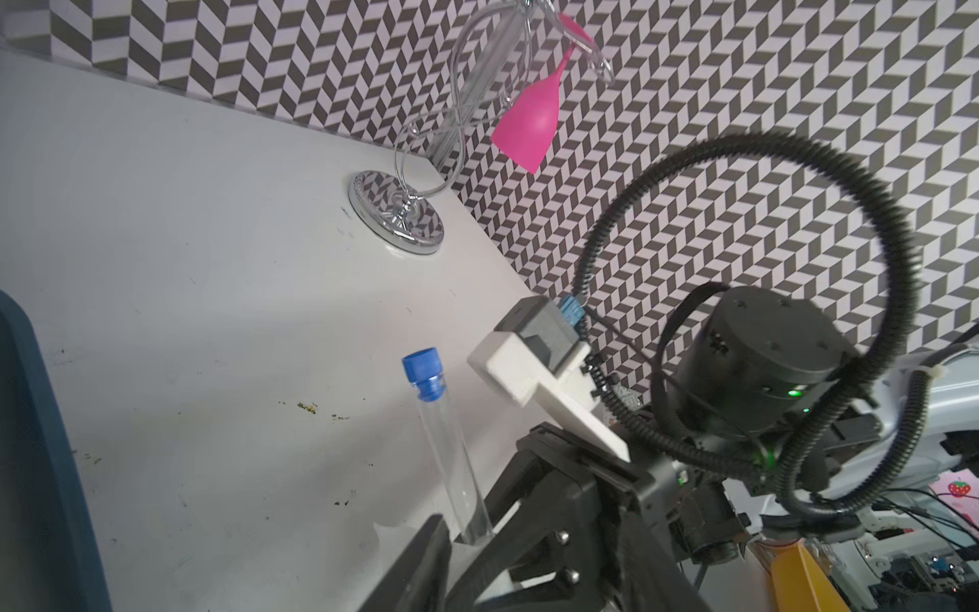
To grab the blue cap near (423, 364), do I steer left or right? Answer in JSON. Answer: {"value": "left"}
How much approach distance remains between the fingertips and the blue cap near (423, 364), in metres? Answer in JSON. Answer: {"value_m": 0.06}
